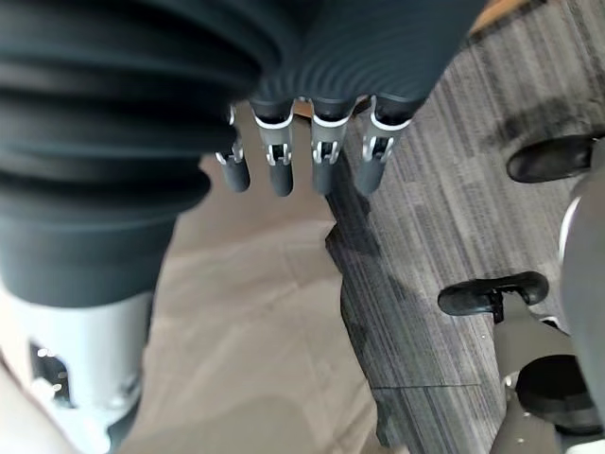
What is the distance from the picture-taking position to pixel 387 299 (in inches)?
27.07

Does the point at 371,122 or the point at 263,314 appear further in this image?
the point at 263,314

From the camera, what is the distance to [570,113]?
0.485 meters

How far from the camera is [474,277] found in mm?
605

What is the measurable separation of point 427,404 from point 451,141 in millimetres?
583

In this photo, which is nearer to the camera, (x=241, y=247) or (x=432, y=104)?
(x=241, y=247)

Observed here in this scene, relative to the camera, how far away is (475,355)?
0.636m

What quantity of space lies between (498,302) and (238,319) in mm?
466

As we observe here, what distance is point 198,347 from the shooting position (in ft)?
1.097

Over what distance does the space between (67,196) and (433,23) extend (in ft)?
0.247

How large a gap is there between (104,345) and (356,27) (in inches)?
3.33

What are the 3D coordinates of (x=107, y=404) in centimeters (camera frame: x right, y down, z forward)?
(-4.7, 4.2, 7.7)

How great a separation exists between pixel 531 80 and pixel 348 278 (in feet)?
1.628

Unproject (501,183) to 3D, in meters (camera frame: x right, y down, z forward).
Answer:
(0.392, -0.106, 0.551)

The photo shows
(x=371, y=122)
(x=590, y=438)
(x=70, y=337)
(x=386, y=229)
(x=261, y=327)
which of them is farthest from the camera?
(x=386, y=229)

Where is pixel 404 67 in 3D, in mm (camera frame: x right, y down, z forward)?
(28, -41, 71)

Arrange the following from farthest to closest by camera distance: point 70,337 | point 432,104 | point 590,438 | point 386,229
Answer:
1. point 386,229
2. point 432,104
3. point 590,438
4. point 70,337

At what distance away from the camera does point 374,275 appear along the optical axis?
690 mm

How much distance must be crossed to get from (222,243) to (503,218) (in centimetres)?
52.0

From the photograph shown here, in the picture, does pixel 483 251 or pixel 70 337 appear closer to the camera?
pixel 70 337

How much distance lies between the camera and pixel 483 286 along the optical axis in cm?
58.2

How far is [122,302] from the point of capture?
6.2 cm

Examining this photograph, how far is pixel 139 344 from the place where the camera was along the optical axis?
2.93 inches
